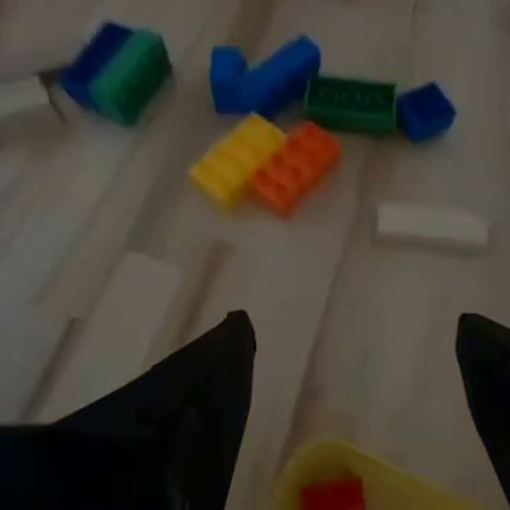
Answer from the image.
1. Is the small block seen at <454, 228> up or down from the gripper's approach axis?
Down
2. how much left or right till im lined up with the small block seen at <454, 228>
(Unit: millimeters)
Right 76 millimeters
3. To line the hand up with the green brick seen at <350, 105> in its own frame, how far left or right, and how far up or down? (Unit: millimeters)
Right 10 millimeters; up 47 millimeters
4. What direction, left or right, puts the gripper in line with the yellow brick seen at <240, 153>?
Left
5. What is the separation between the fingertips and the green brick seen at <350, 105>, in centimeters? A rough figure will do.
25 centimeters
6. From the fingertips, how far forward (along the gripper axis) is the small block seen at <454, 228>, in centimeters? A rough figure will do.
19 centimeters
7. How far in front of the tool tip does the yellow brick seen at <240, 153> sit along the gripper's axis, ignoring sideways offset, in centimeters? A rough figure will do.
21 centimeters
